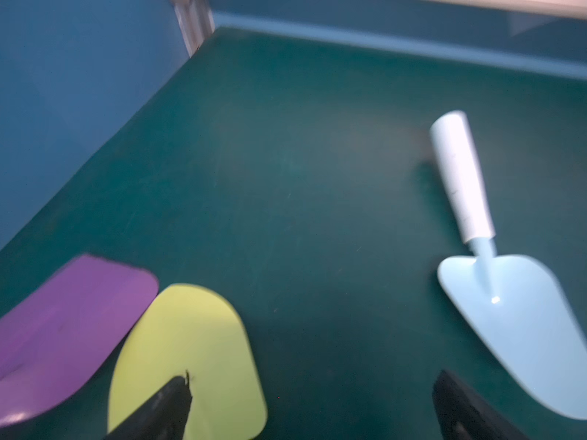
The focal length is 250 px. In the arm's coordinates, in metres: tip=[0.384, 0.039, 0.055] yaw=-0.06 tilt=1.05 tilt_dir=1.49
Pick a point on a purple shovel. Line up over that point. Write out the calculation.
Purple shovel: at (44, 349)
Where the gripper would land: (304, 396)
Offset right in the picture ≈ -0.140 m
Offset up in the picture ≈ 0.022 m
Picture right, in the arm's axes = (cos(yaw), sin(yaw)) = (cos(-0.06), sin(-0.06)) = (0.998, -0.060)
Picture up, in the arm's axes = (-sin(yaw), cos(yaw)) = (0.060, 0.998)
Move = offset right × picture right + offset up × picture up = -0.140 × (0.998, -0.060) + 0.022 × (0.060, 0.998) = (-0.138, 0.030) m
New position = tip + move = (0.384, 0.039) + (-0.138, 0.030) = (0.246, 0.069) m
Distance to move = √((-0.138)² + 0.030²) = 0.141 m
Lined up before moving (within 0.02 m)? 0.141 ≥ 0.02, so no
